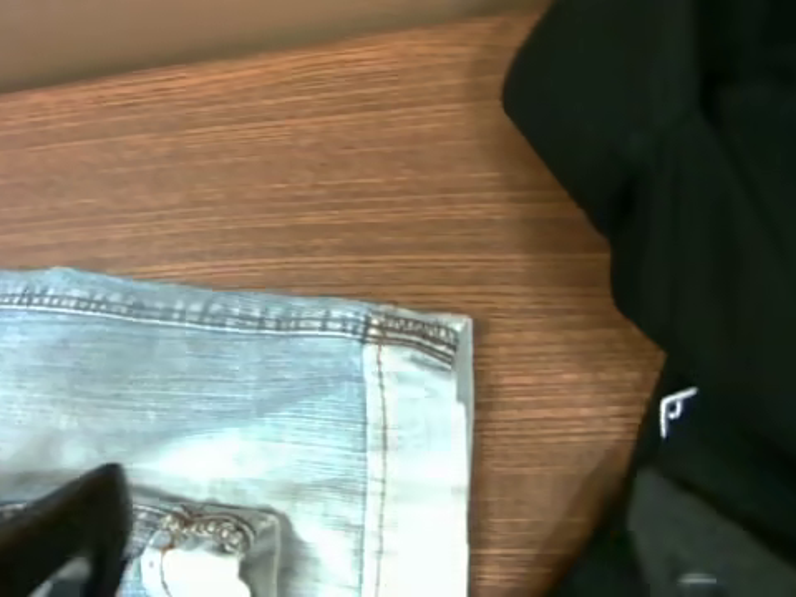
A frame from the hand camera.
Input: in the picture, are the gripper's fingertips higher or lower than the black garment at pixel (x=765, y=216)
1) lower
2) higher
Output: 1)
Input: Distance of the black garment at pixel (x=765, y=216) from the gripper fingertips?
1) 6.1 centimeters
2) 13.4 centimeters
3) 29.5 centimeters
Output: 2)
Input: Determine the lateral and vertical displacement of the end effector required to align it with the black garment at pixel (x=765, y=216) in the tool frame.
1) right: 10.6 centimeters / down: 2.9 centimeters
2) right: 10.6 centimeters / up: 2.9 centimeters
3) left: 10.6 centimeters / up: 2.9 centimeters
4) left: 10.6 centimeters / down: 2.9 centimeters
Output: 2)
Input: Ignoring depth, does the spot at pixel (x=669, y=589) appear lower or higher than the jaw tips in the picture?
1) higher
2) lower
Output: 2)
